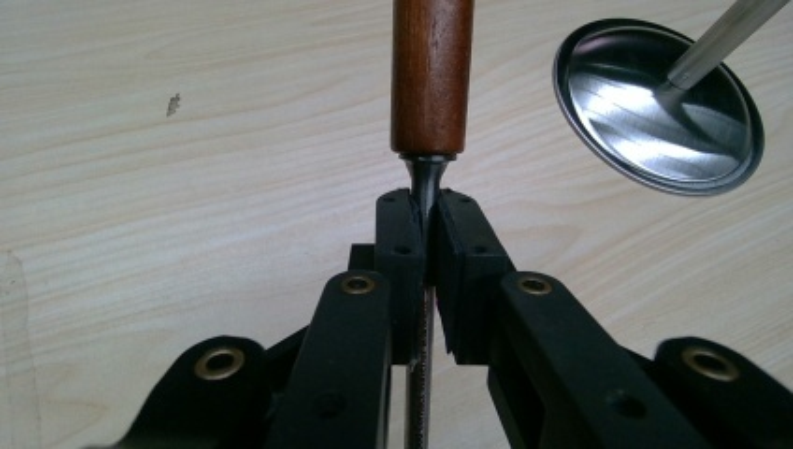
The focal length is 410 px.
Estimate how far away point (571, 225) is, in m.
0.230
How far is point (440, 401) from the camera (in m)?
0.184
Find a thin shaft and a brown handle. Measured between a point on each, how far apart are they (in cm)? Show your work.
Thin shaft: at (698, 66), depth ≈ 24.5 cm
Brown handle: at (432, 23), depth ≈ 9.1 cm
Offset in the image plane ≈ 18.3 cm
Depth offset = 24.5 - 9.1 = 15.4 cm
Total distance = sqrt(offset in the image plane^2 + depth offset^2) = sqrt(18.3^2 + 15.4^2) = 23.9 cm
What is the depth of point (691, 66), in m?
0.248
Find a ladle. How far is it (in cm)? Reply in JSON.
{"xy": [668, 120], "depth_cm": 26.3}
